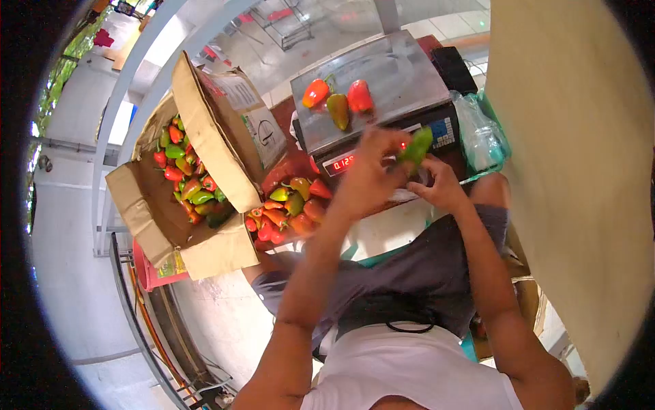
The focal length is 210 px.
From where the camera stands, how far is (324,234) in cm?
29.6

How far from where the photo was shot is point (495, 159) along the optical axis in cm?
41.2

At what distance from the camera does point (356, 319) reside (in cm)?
38.8

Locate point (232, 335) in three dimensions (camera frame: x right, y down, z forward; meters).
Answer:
(-0.969, 1.184, 1.272)

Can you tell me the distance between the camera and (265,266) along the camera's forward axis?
52.6 cm

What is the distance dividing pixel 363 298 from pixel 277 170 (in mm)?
448

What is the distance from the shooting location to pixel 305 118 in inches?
18.54

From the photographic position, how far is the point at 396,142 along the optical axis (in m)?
0.29

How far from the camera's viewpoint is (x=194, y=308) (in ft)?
4.94

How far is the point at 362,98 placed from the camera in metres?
0.40

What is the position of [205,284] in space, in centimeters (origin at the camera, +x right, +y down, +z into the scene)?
(-123.9, 78.7, 139.4)

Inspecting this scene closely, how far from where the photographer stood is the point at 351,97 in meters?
0.40

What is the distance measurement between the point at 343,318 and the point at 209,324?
1927 millimetres

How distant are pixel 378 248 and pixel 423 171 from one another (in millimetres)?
619

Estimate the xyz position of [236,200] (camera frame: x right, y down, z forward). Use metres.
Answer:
(-0.190, 0.012, 0.324)
